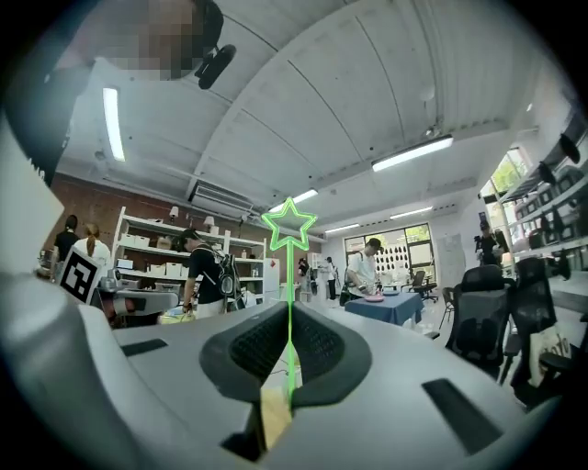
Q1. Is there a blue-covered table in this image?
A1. yep

